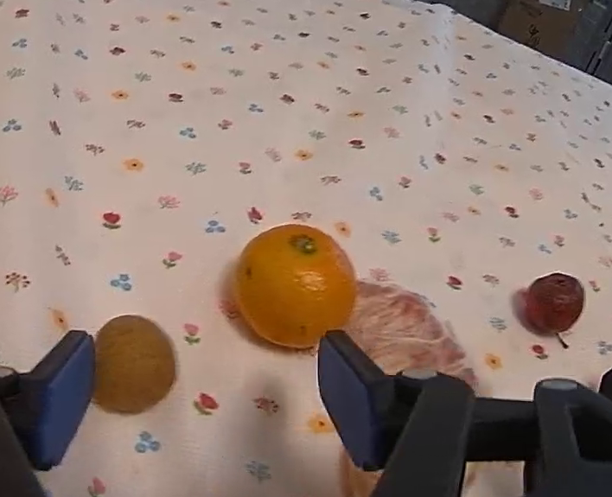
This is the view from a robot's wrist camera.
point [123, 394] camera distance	16.7cm.
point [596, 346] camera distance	26.2cm.
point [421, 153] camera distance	31.8cm.
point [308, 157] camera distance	28.7cm.
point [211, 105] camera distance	29.2cm.
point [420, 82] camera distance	36.2cm.
